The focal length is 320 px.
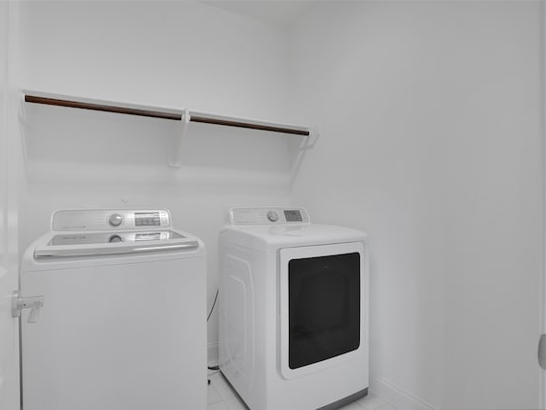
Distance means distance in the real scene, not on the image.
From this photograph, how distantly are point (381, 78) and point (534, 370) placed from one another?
1.66 metres

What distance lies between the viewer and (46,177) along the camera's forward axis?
6.37 ft

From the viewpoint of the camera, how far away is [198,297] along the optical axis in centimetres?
154

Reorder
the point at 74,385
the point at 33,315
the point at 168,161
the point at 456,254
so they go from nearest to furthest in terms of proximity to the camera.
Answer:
the point at 33,315 < the point at 74,385 < the point at 456,254 < the point at 168,161

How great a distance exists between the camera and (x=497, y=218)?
1.45m

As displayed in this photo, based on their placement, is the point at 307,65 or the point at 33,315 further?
the point at 307,65

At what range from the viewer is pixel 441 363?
1.65 meters

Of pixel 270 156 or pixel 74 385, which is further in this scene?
pixel 270 156

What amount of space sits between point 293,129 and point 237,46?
2.82 feet

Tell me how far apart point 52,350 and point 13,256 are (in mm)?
715

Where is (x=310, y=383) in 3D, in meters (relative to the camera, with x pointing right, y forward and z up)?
(0.20, 1.73, -0.97)

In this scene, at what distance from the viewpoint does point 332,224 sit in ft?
7.74

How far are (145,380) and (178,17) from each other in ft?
7.87

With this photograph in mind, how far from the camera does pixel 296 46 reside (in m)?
2.74

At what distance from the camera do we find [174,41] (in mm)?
2354

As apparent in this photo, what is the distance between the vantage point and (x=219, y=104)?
8.27 ft

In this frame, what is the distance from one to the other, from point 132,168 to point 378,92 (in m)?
1.72

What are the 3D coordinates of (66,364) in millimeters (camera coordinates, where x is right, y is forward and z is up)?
(-835, 1264, -644)

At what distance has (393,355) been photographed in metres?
1.90

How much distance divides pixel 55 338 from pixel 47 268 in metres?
0.28

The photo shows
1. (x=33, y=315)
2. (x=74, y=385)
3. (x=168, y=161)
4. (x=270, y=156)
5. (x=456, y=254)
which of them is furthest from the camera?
(x=270, y=156)

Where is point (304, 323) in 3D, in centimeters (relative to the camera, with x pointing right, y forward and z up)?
(17, 172, -64)

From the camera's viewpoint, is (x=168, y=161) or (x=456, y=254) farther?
(x=168, y=161)
